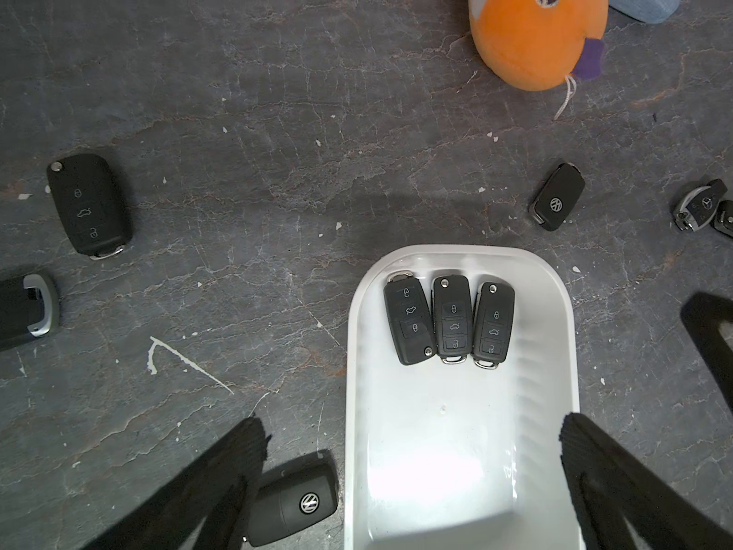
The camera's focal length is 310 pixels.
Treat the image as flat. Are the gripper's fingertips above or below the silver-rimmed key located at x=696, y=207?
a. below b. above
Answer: a
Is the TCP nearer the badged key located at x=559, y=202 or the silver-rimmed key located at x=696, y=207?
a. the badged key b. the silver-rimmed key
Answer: a
